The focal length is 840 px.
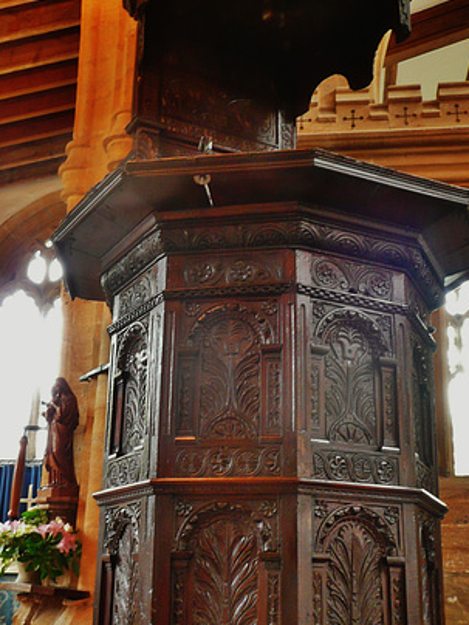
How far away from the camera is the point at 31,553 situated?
335 centimetres

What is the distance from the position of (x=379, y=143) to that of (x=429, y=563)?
265cm

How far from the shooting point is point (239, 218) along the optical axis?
2.39 m

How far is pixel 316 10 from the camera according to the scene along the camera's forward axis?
10.3 feet

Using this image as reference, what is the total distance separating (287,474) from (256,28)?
184 cm

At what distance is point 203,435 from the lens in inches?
88.4

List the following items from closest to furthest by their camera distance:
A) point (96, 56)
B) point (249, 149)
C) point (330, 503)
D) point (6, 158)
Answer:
1. point (330, 503)
2. point (249, 149)
3. point (96, 56)
4. point (6, 158)

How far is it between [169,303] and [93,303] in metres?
1.64

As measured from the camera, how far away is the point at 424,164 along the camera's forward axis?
4510 millimetres

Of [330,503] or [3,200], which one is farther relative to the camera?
[3,200]

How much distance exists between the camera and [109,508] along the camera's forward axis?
252 centimetres

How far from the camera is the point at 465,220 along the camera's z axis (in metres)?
2.50

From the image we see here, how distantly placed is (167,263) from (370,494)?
0.86 metres

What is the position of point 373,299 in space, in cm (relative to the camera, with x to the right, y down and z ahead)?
(40, -4, 240)

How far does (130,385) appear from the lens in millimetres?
2588

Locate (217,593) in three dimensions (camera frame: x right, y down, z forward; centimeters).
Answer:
(-4, 71, 213)

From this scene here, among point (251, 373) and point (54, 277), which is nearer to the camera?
point (251, 373)

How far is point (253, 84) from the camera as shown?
11.2 ft

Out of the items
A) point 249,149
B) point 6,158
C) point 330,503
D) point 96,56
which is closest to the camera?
point 330,503

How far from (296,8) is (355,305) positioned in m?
1.34

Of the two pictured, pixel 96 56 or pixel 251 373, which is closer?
pixel 251 373

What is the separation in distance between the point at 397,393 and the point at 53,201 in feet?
30.6

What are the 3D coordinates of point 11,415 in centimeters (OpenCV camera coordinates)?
(-294, 136, 1111)
